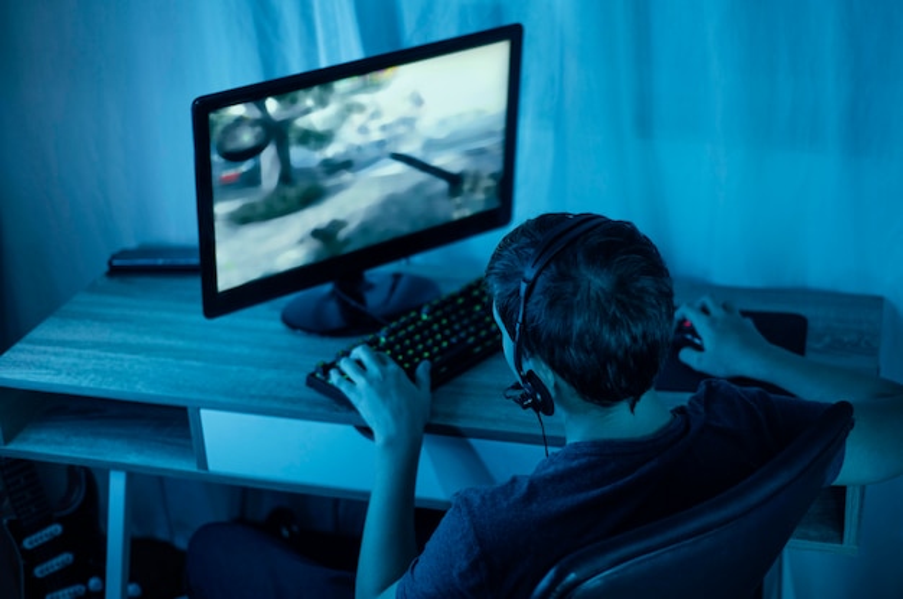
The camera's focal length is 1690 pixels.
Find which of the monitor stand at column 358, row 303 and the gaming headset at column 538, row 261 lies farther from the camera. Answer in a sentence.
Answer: Of the monitor stand at column 358, row 303 and the gaming headset at column 538, row 261, the one farther from the camera is the monitor stand.
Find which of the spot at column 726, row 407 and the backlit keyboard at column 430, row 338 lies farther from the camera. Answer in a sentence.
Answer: Of the spot at column 726, row 407 and the backlit keyboard at column 430, row 338, the one farther from the camera is the backlit keyboard at column 430, row 338.
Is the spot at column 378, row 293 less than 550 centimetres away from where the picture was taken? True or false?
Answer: true
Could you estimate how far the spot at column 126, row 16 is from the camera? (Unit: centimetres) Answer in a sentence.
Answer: The spot at column 126, row 16 appears at a camera distance of 261.4 centimetres.
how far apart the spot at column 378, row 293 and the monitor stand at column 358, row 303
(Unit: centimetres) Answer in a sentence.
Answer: A string stretched from the spot at column 378, row 293 to the monitor stand at column 358, row 303 would measure 5.6 centimetres.
